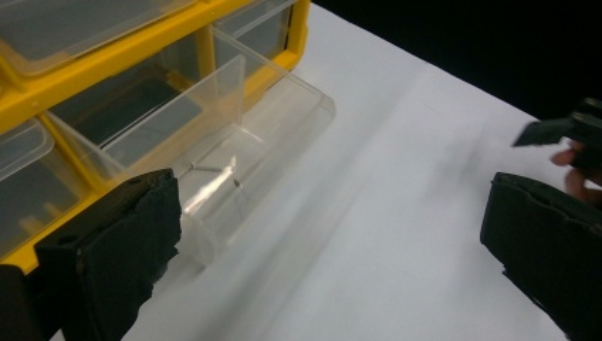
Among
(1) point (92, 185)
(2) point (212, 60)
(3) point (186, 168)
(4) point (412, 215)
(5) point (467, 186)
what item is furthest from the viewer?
(5) point (467, 186)

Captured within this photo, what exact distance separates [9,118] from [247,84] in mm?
140

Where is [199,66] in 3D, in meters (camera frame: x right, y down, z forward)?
(-0.085, -0.087, 0.256)

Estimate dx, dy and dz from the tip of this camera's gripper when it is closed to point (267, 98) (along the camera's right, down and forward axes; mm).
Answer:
(-35, -62, 120)

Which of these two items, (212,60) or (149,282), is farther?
(212,60)

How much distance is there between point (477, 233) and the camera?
28.7 centimetres

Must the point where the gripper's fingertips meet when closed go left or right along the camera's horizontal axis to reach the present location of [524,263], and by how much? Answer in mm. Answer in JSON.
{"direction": "right", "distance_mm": 42}

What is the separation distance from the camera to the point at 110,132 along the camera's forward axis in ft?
0.81

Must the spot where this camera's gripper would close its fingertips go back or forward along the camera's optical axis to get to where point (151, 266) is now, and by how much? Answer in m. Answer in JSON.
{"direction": "back", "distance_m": 0.036}

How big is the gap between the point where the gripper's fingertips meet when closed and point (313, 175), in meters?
0.18

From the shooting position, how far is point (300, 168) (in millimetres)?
292

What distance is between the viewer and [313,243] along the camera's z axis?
253 mm

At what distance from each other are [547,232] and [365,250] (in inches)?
7.87

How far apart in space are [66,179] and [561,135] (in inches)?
14.46

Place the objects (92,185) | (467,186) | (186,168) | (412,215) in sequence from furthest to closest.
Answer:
(467,186) > (412,215) > (186,168) > (92,185)

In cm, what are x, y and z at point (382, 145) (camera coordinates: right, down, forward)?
(8.6, -2.7, 32.7)

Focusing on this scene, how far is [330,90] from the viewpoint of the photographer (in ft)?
1.18

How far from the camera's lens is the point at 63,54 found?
15.3cm

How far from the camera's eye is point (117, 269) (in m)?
0.07

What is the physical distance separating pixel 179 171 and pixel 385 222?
18.4cm

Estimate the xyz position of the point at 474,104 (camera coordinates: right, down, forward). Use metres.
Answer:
(0.222, -0.085, 0.392)

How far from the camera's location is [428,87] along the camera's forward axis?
39.5 cm

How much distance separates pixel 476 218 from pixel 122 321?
311 mm

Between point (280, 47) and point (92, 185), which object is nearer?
point (92, 185)

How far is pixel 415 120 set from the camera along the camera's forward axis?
1.174 ft

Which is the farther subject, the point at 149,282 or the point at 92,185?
the point at 92,185

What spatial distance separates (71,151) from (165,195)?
13.6 cm
